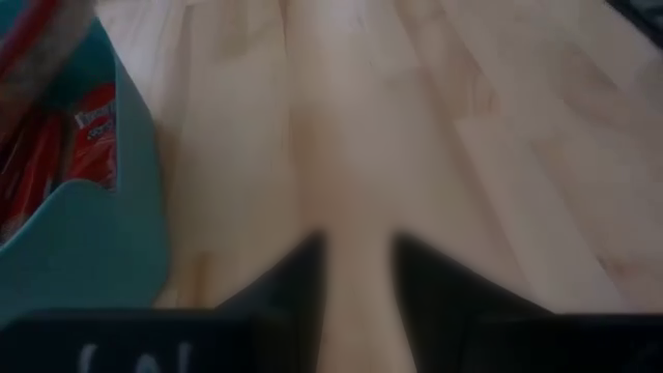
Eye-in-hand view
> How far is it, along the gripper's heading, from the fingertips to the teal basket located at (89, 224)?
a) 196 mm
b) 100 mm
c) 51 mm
c)
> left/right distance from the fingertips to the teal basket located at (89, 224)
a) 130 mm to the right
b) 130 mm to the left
b)
